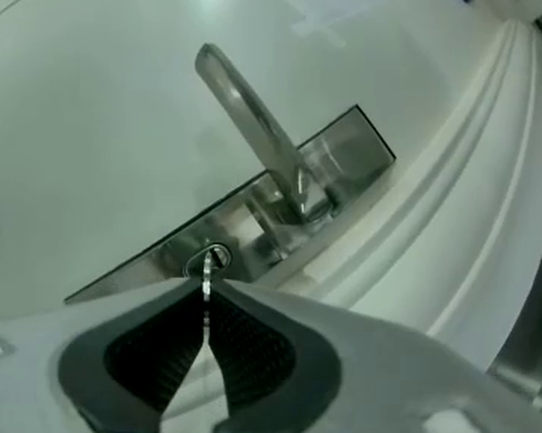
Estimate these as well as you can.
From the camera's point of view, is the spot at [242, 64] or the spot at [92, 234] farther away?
the spot at [242, 64]
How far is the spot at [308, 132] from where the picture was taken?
20.6 centimetres
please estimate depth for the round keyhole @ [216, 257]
17.4 centimetres
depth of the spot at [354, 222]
20.6 centimetres
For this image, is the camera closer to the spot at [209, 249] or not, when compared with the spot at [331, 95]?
yes
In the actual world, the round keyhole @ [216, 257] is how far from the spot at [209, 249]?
0.8 centimetres
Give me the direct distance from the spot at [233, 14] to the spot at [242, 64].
7.5 centimetres
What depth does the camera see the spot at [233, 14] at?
18.9 centimetres
